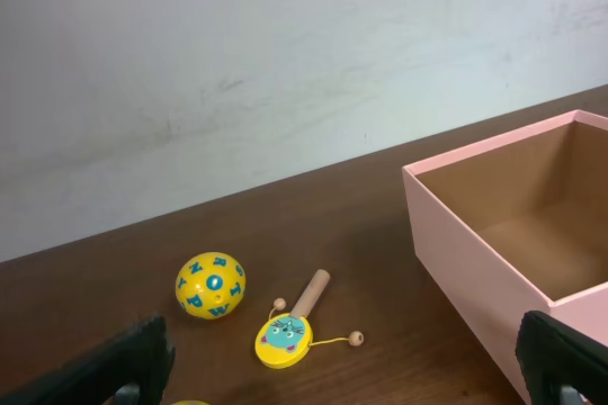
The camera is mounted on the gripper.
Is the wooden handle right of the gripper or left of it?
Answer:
left
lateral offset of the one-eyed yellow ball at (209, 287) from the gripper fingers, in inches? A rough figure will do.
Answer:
5 to the left
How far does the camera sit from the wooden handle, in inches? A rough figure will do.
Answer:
14
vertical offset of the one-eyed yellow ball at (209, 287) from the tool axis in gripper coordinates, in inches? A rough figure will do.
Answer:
5 down
